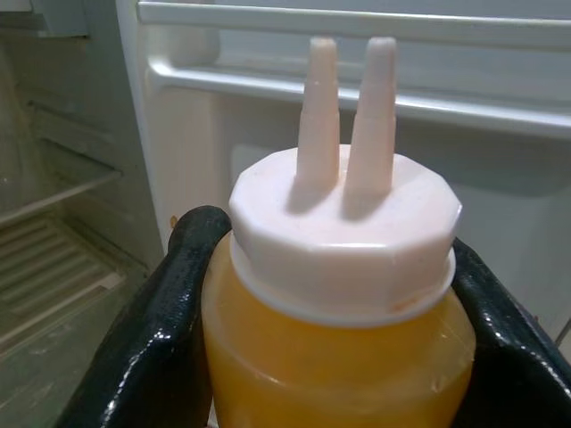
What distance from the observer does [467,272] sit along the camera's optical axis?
0.068 meters

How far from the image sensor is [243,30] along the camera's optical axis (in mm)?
243

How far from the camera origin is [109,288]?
576 millimetres

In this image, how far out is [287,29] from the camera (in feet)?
0.744

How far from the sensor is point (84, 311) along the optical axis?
554mm

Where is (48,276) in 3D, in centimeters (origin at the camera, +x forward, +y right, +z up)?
(57.1, -37.5, -10.6)

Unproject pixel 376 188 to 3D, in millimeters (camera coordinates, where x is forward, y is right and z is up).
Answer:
(61, 15, 4)

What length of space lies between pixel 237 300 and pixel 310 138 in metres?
0.029

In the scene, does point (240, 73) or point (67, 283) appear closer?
point (240, 73)

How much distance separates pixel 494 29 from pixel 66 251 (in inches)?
26.57

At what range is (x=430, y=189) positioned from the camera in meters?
0.063

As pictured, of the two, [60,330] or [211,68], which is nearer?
[211,68]

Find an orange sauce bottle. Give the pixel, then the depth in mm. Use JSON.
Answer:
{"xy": [335, 349], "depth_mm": 55}

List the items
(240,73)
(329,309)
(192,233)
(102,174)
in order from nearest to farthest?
1. (329,309)
2. (192,233)
3. (240,73)
4. (102,174)

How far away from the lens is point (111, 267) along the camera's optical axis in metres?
0.596

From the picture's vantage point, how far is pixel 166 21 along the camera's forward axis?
0.255m

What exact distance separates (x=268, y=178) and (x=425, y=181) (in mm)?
28

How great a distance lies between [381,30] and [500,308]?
183mm
